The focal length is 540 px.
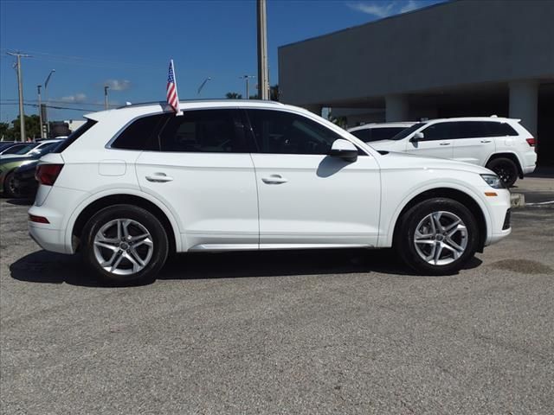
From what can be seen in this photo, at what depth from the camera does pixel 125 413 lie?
9.72 feet

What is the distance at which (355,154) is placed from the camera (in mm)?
5223

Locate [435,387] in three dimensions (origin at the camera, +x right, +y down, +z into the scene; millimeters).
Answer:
(921, 1047, 3133)

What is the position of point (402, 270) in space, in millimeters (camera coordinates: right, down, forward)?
(1337, 666, 5734)

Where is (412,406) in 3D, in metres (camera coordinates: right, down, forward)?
(0.74, 1.09, 2.94)

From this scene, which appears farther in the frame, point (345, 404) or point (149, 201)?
point (149, 201)

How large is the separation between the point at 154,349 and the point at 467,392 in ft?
6.78

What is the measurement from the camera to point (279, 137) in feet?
17.5

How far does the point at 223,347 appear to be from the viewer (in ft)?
12.4

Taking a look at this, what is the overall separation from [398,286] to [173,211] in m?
2.26

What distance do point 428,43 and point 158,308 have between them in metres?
23.2

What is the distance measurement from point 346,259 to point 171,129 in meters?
2.49

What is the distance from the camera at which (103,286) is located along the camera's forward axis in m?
5.32

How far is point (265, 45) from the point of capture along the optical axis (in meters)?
12.9

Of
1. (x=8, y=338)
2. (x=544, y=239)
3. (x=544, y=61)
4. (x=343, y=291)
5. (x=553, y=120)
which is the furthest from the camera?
(x=553, y=120)

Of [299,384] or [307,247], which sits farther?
[307,247]

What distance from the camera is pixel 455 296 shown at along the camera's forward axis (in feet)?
15.7

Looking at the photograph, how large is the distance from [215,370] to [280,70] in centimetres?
3322

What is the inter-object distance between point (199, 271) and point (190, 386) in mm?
2711

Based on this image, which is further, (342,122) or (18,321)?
(342,122)

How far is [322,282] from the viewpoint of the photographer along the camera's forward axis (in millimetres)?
5312

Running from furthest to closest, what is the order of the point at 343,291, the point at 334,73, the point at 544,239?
the point at 334,73 → the point at 544,239 → the point at 343,291

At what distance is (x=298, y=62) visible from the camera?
3334 cm
